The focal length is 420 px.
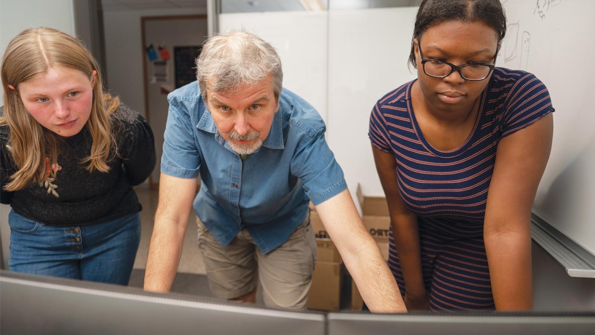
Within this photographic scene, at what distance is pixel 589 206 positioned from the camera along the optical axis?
1000mm

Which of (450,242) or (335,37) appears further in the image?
(335,37)

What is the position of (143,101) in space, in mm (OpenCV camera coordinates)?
(-1837, -784, 4957)

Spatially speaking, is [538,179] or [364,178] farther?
[364,178]

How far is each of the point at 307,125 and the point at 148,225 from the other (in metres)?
3.02

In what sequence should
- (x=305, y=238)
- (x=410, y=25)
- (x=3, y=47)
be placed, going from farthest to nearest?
(x=410, y=25) → (x=3, y=47) → (x=305, y=238)

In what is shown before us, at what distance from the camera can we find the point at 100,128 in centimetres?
122

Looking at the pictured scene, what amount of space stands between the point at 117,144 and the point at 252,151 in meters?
0.51

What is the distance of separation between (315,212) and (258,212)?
104 centimetres

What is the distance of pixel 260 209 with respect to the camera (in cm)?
124

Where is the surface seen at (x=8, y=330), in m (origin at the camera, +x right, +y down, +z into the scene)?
(-0.35, 0.20, 0.51)

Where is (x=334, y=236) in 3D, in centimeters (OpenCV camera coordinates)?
(9, 17, 101)

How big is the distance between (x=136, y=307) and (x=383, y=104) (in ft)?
2.71

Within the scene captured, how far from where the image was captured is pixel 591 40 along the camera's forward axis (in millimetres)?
1003

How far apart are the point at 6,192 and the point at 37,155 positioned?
20cm

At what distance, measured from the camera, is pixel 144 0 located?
14.8 ft

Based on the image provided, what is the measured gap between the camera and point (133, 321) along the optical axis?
18.4 inches

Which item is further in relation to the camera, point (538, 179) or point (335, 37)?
point (335, 37)

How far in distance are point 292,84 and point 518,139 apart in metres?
1.88

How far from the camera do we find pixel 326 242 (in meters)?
2.19

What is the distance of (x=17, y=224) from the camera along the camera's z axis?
4.20ft

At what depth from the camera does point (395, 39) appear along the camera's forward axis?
243cm

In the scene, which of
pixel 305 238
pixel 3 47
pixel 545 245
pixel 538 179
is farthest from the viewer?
pixel 3 47
